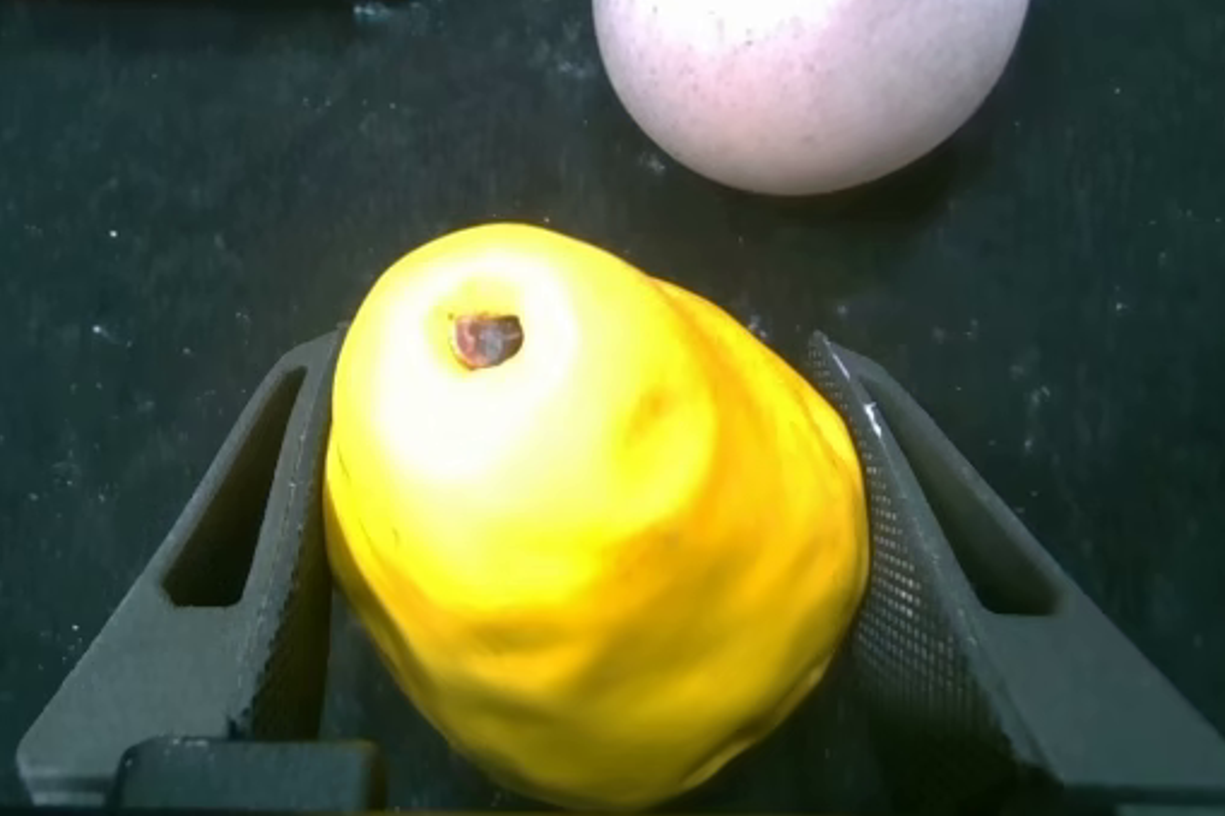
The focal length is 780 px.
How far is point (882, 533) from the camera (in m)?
0.09
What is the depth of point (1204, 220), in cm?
14.2
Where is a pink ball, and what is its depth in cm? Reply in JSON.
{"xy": [812, 56], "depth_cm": 11.0}
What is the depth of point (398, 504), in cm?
7.2
